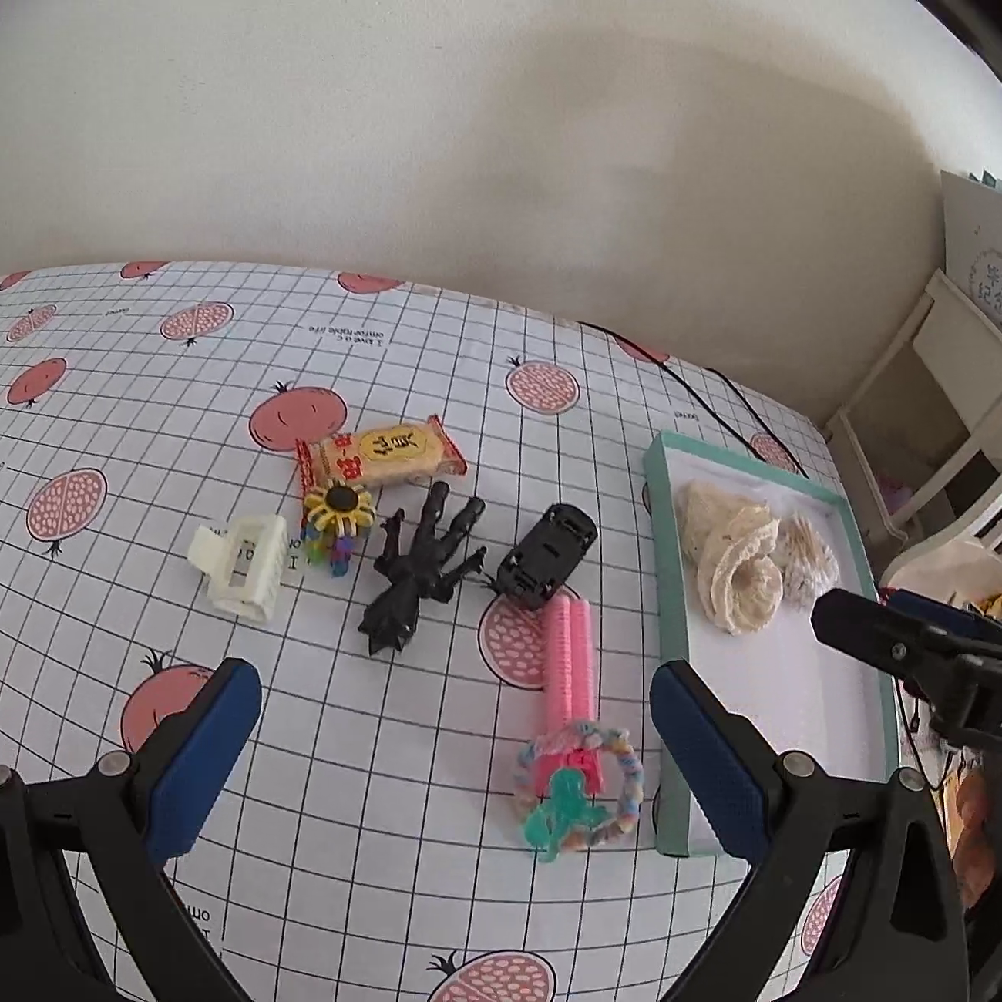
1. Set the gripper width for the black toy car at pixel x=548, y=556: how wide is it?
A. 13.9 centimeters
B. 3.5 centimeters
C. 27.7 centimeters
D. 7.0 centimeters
B
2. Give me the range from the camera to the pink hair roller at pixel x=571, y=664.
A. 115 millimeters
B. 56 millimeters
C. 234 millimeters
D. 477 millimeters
C
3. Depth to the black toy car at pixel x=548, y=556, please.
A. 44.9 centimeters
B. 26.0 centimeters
B
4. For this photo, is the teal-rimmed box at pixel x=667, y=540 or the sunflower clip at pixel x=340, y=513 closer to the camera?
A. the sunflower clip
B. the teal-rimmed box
A
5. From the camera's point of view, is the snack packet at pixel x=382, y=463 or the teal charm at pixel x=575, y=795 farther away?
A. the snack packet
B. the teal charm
A
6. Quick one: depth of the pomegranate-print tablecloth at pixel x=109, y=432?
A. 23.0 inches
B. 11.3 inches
B
